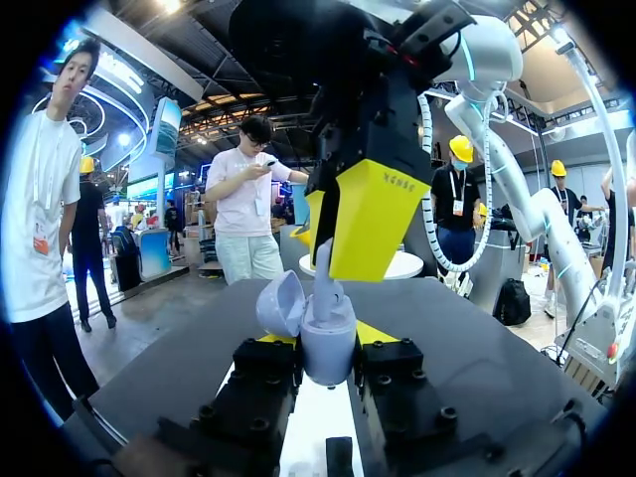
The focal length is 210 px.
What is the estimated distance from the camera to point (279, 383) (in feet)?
0.21

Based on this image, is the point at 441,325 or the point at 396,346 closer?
the point at 396,346

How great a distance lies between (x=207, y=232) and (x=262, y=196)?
8.402ft

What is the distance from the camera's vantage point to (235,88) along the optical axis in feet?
11.93

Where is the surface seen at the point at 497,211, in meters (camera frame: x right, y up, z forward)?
(1.736, 0.328, 1.602)

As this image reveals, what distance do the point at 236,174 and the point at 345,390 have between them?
3.349 ft

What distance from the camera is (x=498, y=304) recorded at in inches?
54.56

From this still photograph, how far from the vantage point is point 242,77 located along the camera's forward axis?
3.19 metres

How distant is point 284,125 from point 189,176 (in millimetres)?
3156

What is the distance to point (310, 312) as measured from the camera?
0.09 m

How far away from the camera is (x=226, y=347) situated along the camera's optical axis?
0.936 ft

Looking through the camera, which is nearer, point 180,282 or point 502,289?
point 502,289

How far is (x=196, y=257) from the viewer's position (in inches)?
119.28

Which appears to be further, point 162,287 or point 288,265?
point 162,287

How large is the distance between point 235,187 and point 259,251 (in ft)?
1.18

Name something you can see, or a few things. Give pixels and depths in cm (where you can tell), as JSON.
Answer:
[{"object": "pale earbud", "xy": [324, 282]}, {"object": "lavender earbud case", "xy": [328, 349], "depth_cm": 8.3}]

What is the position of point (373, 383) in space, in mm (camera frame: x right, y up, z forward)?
(17, -52, 64)

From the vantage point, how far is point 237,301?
47.8 cm
